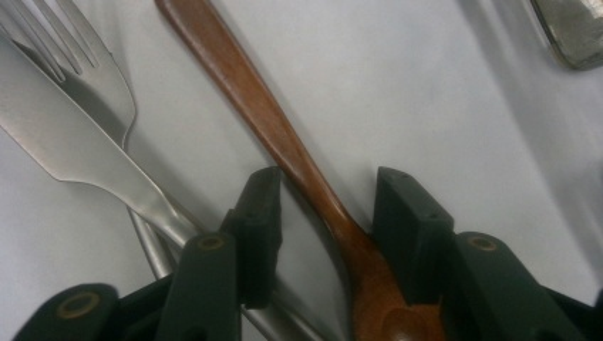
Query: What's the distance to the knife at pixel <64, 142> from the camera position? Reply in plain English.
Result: 9.6 cm.
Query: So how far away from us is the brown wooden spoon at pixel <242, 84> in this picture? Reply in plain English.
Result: The depth is 9.8 cm.
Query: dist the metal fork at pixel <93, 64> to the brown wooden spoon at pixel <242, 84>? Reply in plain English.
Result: My estimate is 5.4 cm.
